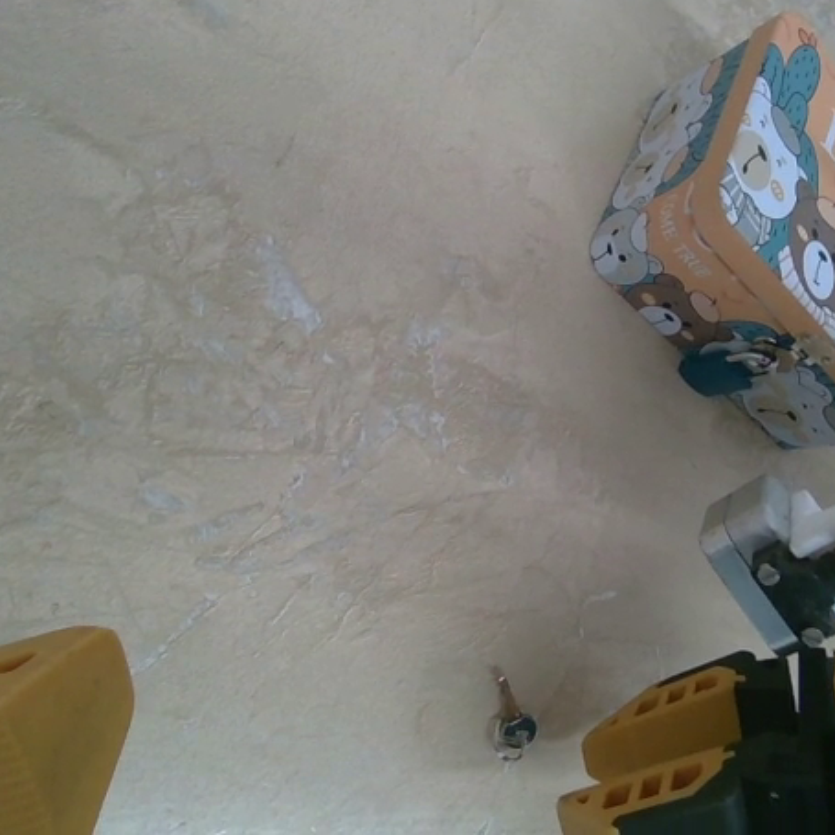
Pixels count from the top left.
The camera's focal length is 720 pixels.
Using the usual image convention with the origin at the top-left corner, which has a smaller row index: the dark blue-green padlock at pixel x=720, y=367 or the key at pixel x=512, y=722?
the dark blue-green padlock
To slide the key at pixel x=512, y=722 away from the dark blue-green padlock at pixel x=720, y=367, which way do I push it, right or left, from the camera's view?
left
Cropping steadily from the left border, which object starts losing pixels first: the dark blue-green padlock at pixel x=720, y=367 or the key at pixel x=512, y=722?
the key
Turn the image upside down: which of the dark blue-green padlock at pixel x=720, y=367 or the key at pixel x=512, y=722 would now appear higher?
the key
